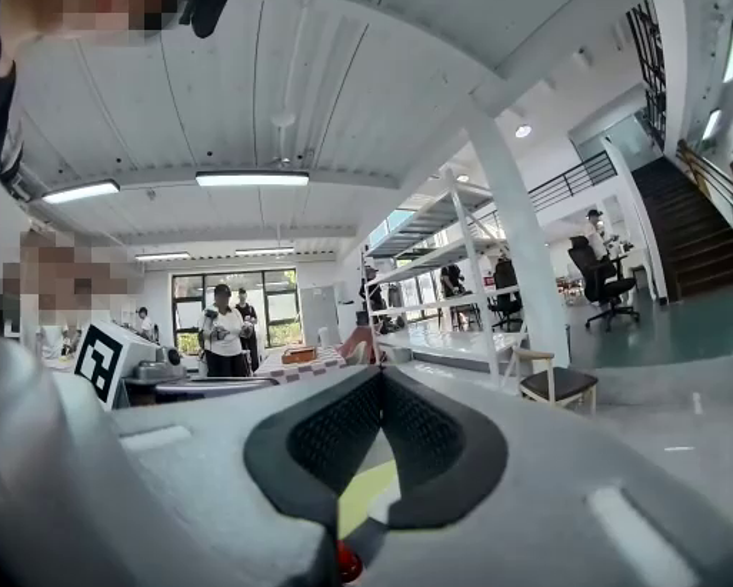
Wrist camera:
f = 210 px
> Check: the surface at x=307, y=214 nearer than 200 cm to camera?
No
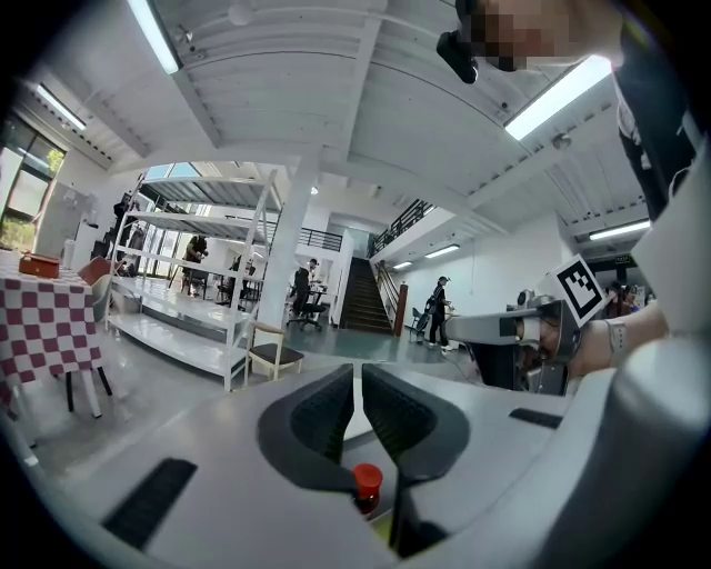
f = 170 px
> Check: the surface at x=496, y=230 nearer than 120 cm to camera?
No
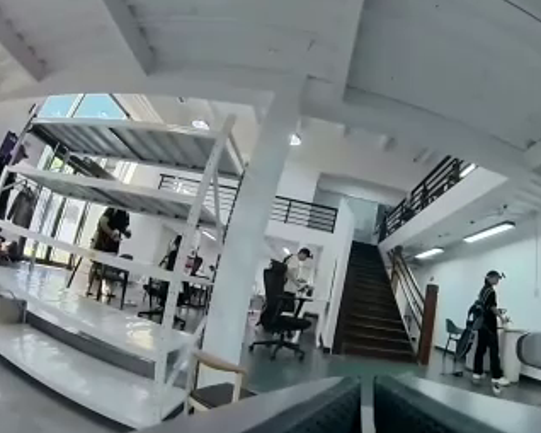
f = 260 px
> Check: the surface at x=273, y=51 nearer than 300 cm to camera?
Yes
